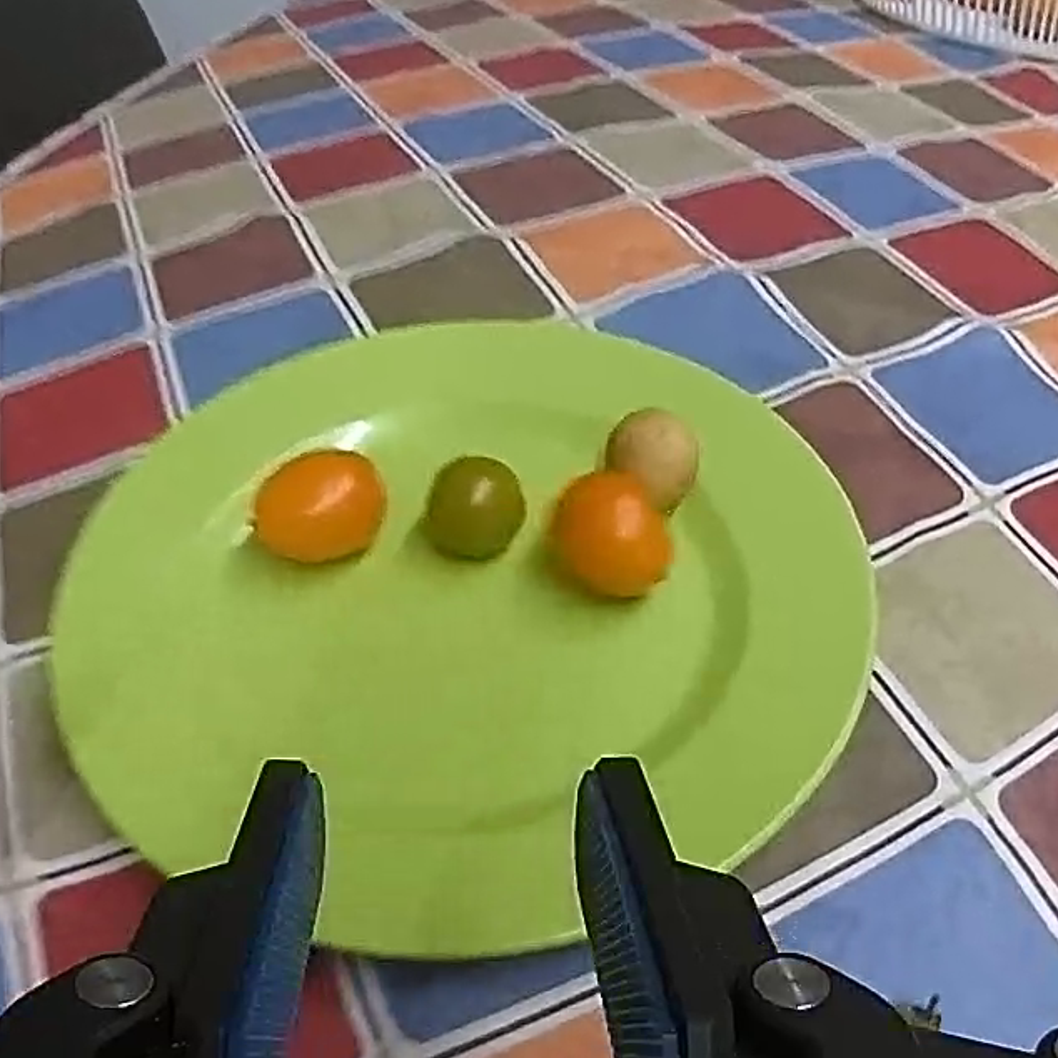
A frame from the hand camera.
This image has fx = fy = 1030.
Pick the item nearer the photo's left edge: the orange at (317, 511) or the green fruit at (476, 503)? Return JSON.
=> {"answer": "the orange"}
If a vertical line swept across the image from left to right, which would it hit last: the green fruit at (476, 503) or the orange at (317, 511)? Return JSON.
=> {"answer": "the green fruit"}
